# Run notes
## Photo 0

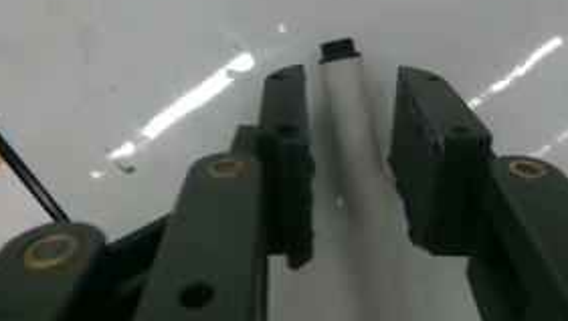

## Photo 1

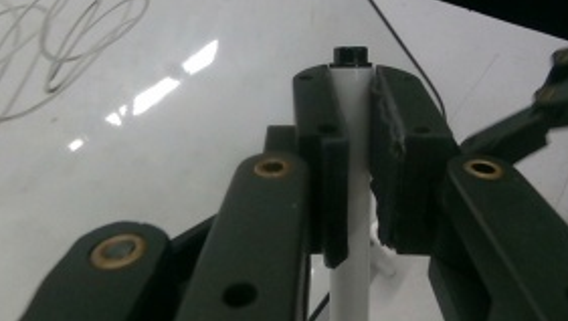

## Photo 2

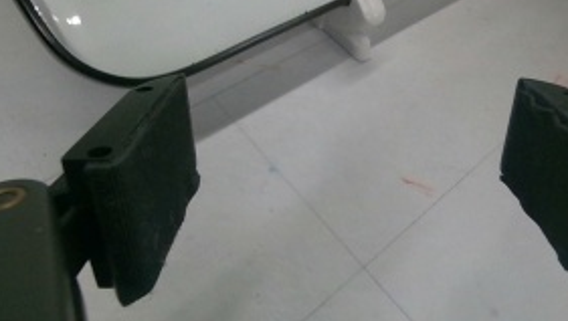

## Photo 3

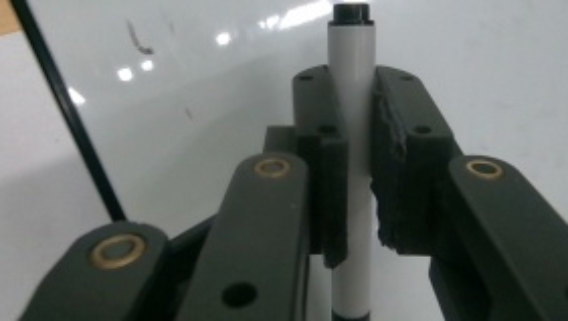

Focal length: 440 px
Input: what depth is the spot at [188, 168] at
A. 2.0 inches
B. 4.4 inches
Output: B
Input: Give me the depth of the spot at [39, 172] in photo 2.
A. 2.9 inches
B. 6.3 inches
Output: B
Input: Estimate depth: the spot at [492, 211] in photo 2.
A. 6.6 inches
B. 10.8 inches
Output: A
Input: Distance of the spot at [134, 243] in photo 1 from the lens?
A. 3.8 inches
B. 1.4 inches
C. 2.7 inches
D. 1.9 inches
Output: C
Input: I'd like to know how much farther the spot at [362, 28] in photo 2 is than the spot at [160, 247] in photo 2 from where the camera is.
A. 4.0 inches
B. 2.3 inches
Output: A
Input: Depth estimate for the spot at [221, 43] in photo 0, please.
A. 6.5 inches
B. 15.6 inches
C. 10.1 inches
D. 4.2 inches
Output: D
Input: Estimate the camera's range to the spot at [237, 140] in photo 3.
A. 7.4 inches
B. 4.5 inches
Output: B
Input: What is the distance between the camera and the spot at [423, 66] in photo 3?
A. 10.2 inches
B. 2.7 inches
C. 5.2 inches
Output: C
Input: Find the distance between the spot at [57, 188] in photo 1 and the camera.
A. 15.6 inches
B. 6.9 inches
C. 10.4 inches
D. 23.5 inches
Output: B
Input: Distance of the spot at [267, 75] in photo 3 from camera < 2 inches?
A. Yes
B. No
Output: B
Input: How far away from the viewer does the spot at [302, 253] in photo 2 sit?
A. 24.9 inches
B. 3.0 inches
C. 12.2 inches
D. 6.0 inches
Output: D
